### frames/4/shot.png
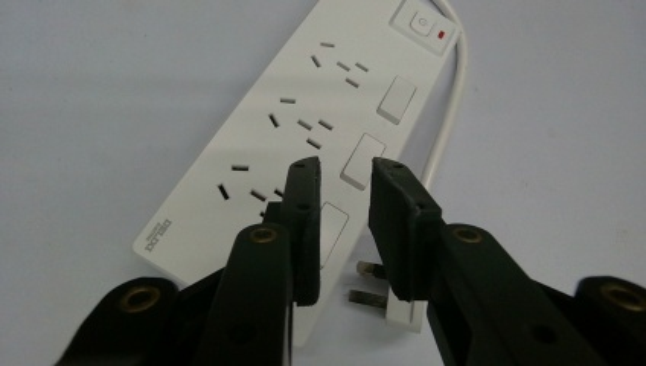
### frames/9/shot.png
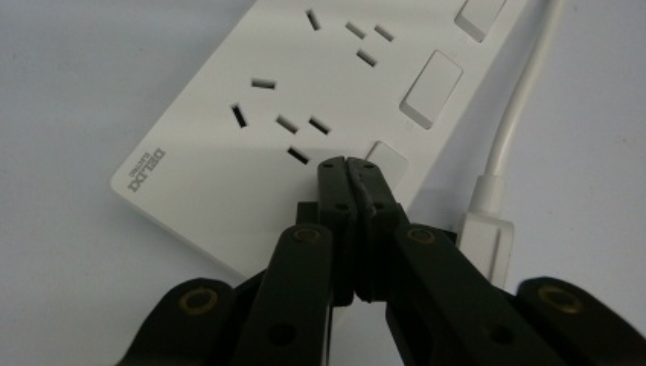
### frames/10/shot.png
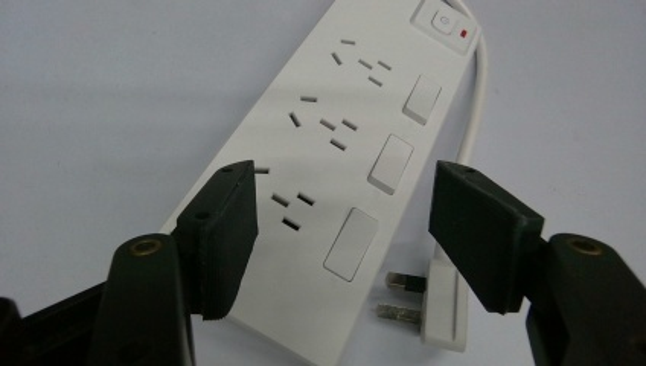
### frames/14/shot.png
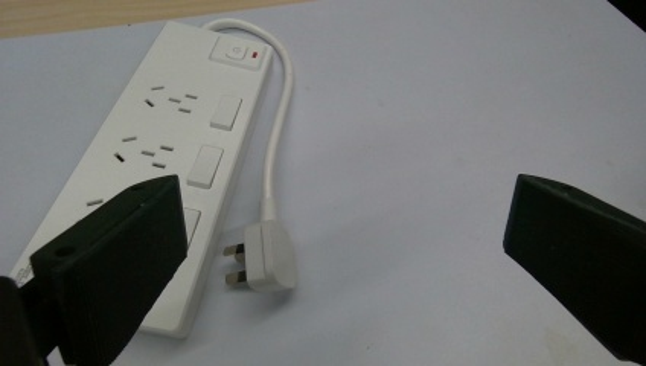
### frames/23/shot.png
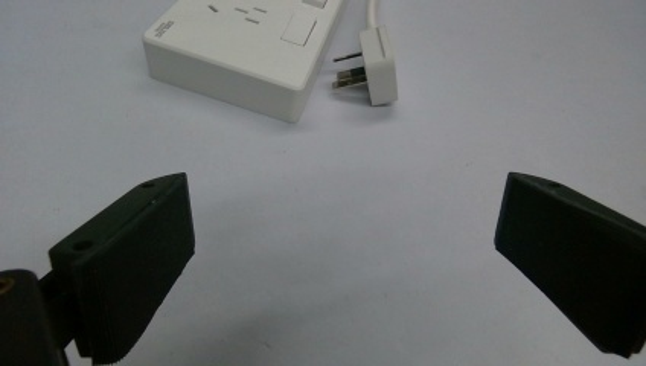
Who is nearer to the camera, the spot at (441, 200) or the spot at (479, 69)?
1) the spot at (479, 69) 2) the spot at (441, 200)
2
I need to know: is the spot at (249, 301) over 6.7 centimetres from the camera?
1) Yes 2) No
1
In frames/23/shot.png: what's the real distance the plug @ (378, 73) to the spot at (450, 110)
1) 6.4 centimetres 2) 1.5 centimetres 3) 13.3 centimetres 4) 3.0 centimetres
1
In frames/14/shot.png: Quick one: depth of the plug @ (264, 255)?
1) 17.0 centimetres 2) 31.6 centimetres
1
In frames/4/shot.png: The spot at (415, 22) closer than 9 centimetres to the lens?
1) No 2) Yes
1
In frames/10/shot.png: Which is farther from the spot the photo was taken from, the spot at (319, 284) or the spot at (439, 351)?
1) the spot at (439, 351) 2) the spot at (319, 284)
1
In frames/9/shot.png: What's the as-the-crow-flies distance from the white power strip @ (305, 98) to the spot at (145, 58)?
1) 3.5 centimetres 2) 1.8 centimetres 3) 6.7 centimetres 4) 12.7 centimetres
3
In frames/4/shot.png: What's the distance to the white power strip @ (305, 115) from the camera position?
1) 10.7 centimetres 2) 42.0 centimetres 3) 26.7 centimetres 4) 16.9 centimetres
4
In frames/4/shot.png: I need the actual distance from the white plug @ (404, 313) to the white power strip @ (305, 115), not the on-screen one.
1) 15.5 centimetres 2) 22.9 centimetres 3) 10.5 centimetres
3
